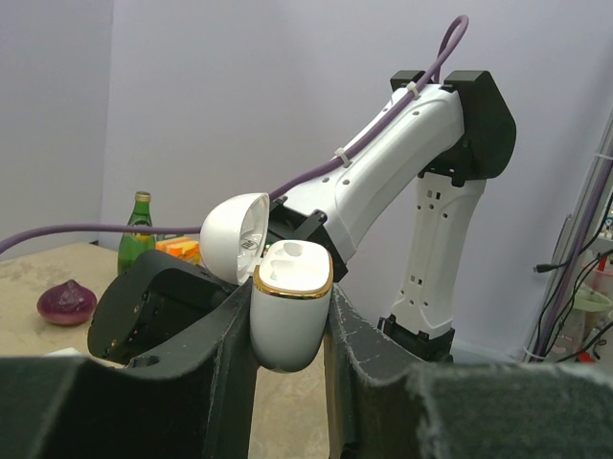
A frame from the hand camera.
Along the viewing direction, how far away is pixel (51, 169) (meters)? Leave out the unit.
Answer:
0.775
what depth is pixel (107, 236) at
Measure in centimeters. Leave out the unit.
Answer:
94.9
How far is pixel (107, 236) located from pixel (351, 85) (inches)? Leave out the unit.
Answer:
27.8
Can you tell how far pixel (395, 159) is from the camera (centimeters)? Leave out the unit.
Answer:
31.2
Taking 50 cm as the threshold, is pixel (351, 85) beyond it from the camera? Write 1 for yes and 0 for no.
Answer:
1
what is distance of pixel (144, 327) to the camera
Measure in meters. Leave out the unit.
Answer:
0.206
